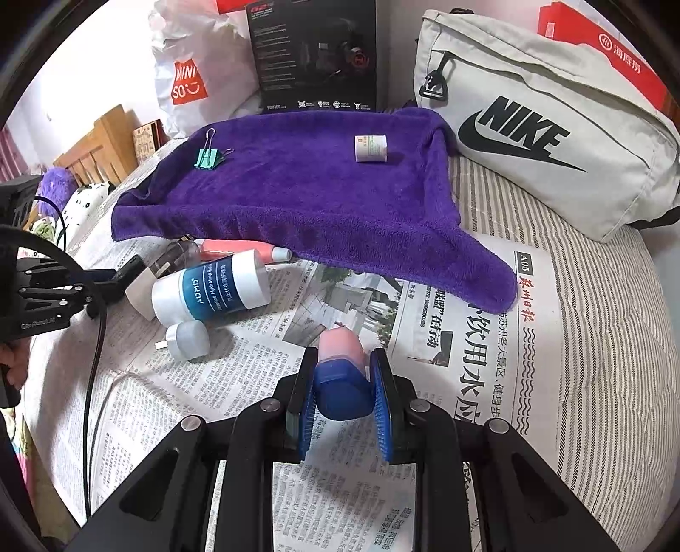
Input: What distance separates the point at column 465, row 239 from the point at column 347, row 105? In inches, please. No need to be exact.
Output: The distance of the point at column 465, row 239 from the point at column 347, row 105 is about 14 inches.
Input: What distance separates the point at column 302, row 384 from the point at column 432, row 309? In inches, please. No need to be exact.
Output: The distance of the point at column 302, row 384 from the point at column 432, row 309 is about 4 inches.
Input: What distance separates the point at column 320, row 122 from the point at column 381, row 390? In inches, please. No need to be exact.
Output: The distance of the point at column 320, row 122 from the point at column 381, row 390 is about 12 inches.
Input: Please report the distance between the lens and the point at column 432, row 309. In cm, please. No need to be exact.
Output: The distance between the lens and the point at column 432, row 309 is 16 centimeters.
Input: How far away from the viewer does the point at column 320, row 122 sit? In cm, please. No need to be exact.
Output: The estimated depth of the point at column 320, row 122 from the camera is 28 centimeters.
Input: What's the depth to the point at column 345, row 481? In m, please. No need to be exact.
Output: The depth of the point at column 345, row 481 is 0.10 meters.
